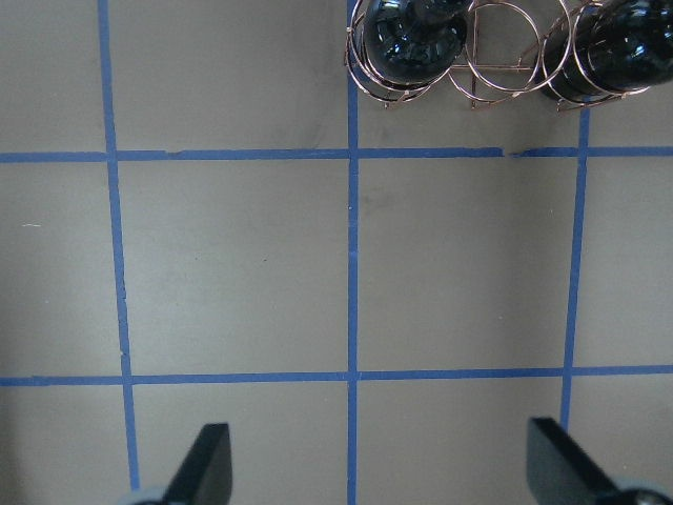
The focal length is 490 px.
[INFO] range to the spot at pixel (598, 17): 35.9 cm
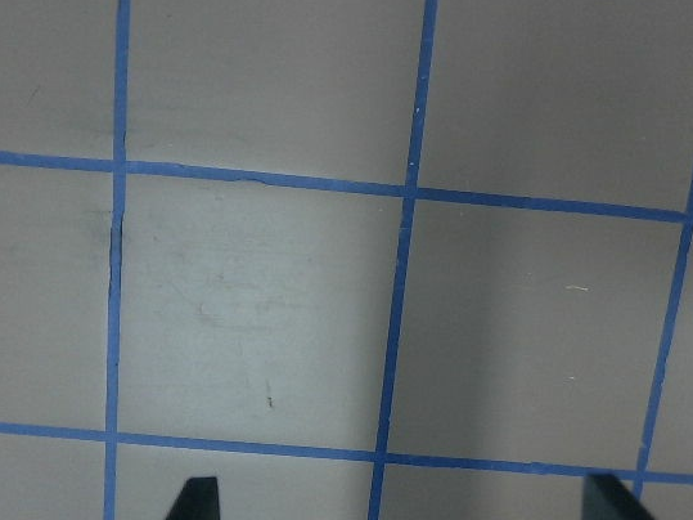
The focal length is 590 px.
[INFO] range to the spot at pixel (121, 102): 48.6 cm
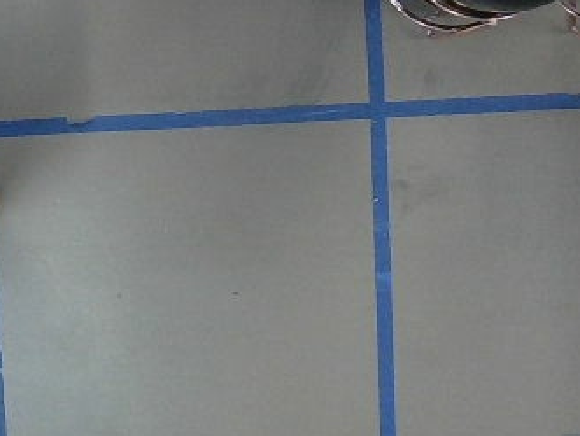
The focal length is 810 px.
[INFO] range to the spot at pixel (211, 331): 51.2 cm
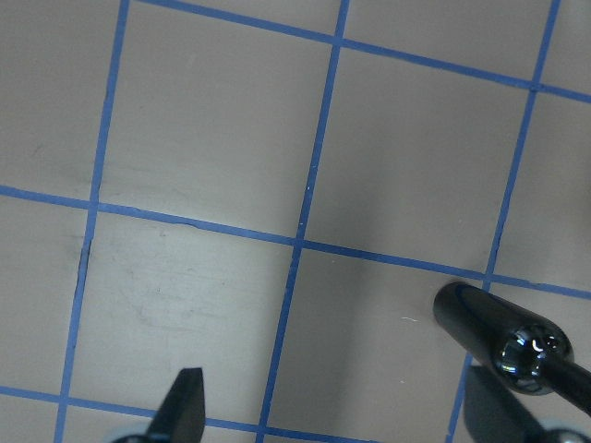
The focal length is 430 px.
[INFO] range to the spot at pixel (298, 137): 50.0 cm
